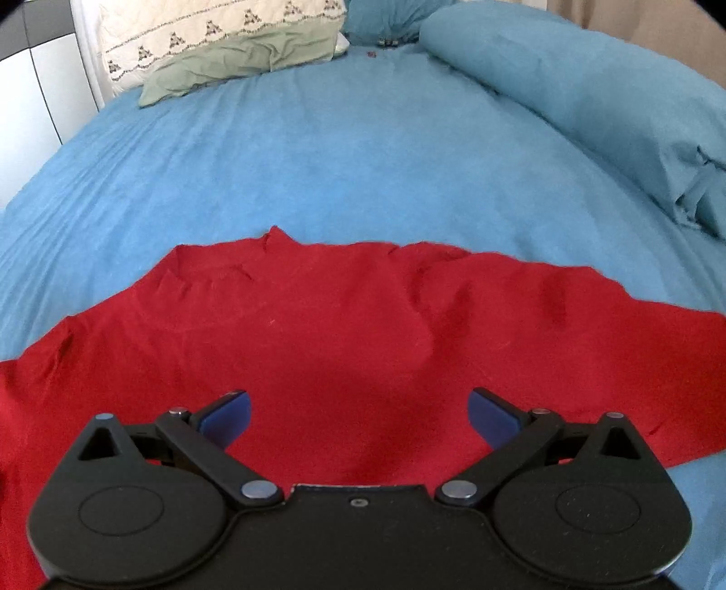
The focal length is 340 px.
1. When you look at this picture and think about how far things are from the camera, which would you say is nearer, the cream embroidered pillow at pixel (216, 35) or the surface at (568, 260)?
The surface at (568, 260) is in front.
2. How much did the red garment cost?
The photo can't show that.
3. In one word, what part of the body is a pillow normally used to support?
Head
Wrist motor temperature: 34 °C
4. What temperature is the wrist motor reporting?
34 °C
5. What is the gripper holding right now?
The gripper is open and does not appear to be holding anything.
